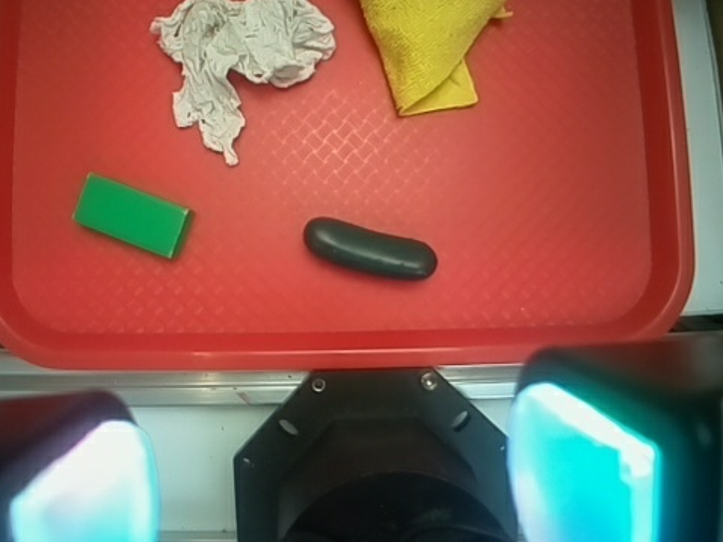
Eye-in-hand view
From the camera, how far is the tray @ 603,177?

29.0 cm or so.

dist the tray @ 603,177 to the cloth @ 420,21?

It's about 13.8 cm.

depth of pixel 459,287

That's 28.5 cm.

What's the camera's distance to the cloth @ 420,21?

I'd estimate 25.4 cm.

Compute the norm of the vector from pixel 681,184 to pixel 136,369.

I get 32.4 cm.

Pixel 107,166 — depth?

It's 27.2 cm away.

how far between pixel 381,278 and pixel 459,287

Straight line: 4.5 cm.

